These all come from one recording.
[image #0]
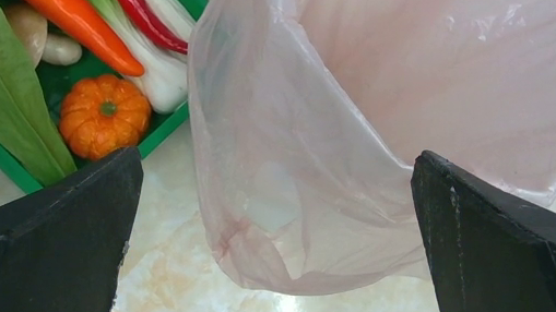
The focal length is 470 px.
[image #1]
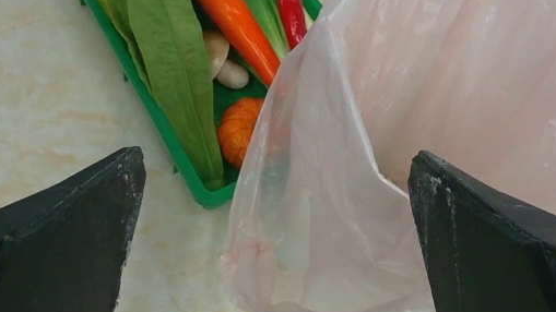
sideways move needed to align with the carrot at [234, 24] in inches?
left 1.6
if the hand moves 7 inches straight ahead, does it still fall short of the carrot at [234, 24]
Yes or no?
yes
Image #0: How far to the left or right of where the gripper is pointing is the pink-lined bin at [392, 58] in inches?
right 4.0
